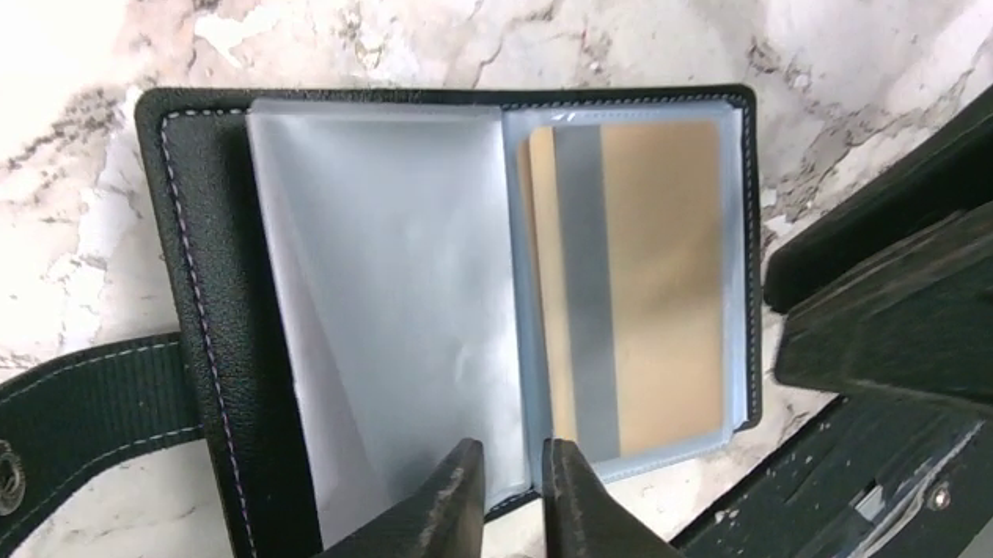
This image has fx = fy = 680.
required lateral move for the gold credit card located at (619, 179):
Right.
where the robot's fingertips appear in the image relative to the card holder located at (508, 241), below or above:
Below.
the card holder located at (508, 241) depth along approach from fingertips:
4 centimeters.
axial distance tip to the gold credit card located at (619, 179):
6 centimeters.
